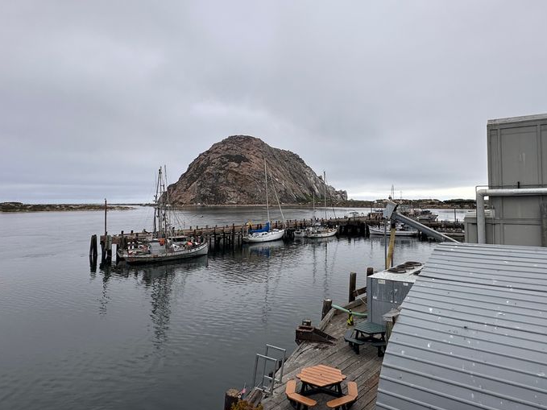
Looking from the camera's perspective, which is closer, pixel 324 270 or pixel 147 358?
pixel 147 358

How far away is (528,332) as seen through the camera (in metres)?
6.37

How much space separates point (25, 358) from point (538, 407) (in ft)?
83.2

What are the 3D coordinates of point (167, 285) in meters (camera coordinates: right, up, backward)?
(-11.40, -8.63, -39.05)

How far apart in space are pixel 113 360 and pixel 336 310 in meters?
13.1

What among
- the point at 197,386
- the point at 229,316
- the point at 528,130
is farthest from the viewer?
the point at 229,316

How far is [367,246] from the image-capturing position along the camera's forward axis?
68.3m

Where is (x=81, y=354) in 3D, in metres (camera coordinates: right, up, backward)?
(-11.29, -8.81, -21.95)

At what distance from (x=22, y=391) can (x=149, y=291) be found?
19.3 m

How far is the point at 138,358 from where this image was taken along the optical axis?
21389 mm

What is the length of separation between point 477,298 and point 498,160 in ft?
25.2

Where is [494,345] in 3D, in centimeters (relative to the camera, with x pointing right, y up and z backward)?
(411, -260, -640)

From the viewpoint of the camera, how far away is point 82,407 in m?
16.4

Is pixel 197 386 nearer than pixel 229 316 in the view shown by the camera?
Yes

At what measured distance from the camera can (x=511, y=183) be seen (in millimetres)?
12481

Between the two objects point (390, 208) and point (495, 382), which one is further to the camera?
point (390, 208)

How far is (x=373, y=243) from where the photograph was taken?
73.3 m

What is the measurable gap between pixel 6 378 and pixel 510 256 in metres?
23.7

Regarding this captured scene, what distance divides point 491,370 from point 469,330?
842 mm

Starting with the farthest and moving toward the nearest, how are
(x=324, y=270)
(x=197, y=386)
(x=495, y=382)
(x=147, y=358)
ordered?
(x=324, y=270) > (x=147, y=358) > (x=197, y=386) > (x=495, y=382)

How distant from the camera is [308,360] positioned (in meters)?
13.9

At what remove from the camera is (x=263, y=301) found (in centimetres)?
3144

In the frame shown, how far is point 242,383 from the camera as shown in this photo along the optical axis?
59.1 ft
